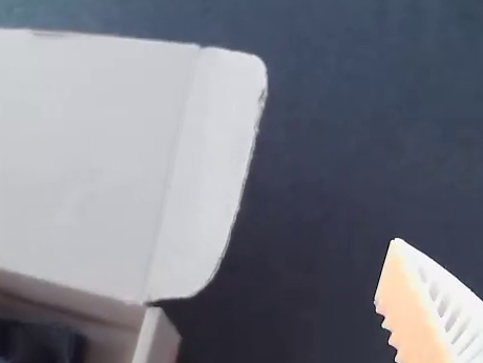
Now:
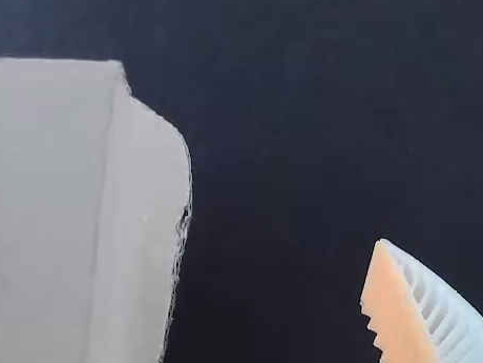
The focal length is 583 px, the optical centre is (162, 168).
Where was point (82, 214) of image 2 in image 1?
[158, 153]
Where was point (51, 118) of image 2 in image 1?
[140, 84]
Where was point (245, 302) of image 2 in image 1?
[264, 273]
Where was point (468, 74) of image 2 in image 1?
[458, 111]
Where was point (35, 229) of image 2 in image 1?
[118, 163]
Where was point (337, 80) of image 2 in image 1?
[350, 107]
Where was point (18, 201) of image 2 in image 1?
[107, 142]
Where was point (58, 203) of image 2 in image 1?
[139, 145]
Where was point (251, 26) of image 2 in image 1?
[283, 61]
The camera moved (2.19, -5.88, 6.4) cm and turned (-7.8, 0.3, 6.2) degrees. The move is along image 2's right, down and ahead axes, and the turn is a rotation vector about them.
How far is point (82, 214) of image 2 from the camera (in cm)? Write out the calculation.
In image 1: (158, 153)
Lens distortion: small
With the camera's turn undone = (158, 153) rotated by (7.8, -0.3, -6.2) degrees = (149, 74)
Parallax in y = 74 - 214 = -140 px
Pixels from centre = 74 - 168 = -94 px
Depth = (focal length * move down - pixels from centre * move ahead) / parallax = (583 * (-5.88) - (-94) * 6.4) / (-140) = (-3428.04 - (-601.6)) / (-140) = -2826.44 / (-140) = 20.2 cm
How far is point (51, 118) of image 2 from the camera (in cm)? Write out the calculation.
In image 1: (140, 84)
Lens distortion: small
With the camera's turn undone = (140, 84) rotated by (7.8, -0.3, -6.2) degrees = (123, 4)
Parallax in y = 4 - 118 = -114 px
Pixels from centre = 4 - 168 = -164 px
Depth = (focal length * move down - pixels from centre * move ahead) / parallax = (583 * (-5.88) - (-164) * 6.4) / (-114) = (-3428.04 - (-1049.6)) / (-114) = -2378.44 / (-114) = 20.9 cm
